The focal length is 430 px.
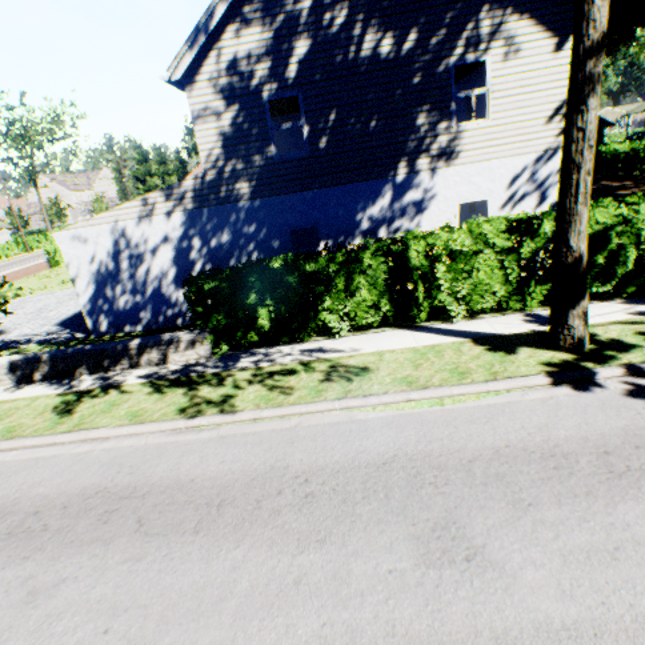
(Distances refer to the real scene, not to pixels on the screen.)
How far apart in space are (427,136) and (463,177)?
156 cm

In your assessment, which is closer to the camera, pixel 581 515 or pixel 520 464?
pixel 581 515

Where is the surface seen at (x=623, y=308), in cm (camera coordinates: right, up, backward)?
(671, 29, -982)

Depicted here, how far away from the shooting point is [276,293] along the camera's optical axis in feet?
33.6

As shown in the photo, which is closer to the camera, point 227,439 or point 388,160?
point 227,439

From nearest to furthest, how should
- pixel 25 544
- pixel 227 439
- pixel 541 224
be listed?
1. pixel 25 544
2. pixel 227 439
3. pixel 541 224

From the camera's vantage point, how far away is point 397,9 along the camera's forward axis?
11226 mm

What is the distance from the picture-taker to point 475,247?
390 inches

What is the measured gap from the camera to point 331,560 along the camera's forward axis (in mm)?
4616

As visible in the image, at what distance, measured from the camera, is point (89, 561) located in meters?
5.03

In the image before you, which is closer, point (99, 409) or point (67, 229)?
point (99, 409)

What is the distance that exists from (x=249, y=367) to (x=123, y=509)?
4329 mm

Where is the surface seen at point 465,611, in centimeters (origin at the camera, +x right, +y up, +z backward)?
(133, -270, -392)

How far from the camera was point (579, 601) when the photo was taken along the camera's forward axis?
152 inches

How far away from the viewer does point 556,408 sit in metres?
6.77

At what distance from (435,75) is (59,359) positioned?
40.2 feet

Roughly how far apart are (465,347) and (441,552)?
521 cm

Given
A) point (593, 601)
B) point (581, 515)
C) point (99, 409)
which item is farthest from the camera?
point (99, 409)

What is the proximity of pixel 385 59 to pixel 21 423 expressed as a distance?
40.5 ft

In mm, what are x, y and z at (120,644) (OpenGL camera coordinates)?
(-1990, -3174, -3999)

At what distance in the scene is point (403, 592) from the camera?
4.16 meters

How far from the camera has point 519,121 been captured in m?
12.1

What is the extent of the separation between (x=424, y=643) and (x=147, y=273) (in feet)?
40.9
